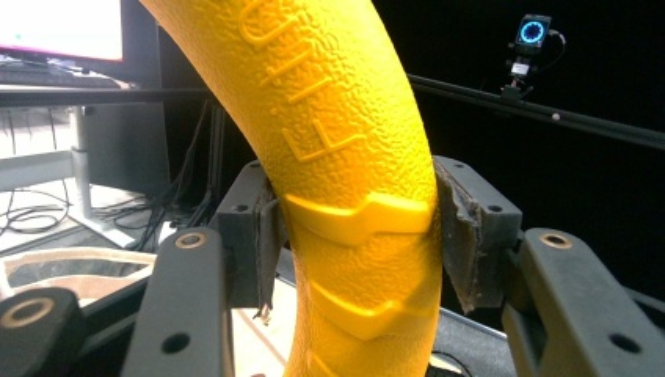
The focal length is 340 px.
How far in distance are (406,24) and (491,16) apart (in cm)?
25.7

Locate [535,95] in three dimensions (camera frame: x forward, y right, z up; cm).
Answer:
(101.4, 60.9, 28.1)

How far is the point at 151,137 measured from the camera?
177.4 cm

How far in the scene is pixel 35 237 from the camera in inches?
63.45

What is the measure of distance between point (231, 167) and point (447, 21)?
111.5cm

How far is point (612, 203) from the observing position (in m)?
0.997

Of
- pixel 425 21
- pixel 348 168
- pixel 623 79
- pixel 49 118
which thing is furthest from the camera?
pixel 49 118

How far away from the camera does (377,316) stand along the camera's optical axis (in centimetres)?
8.7

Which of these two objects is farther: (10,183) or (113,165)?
(113,165)

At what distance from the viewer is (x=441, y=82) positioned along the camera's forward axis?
3.591 ft

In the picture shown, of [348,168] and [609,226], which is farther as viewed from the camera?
[609,226]

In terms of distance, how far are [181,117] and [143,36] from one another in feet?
1.340

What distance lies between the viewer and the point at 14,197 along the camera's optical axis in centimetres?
187.8

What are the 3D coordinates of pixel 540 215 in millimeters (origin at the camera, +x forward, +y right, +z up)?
(1101, 676, -88)

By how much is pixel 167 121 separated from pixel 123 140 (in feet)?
1.213

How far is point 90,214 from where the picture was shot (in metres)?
1.833

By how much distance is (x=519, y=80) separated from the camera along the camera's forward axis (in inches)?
39.51
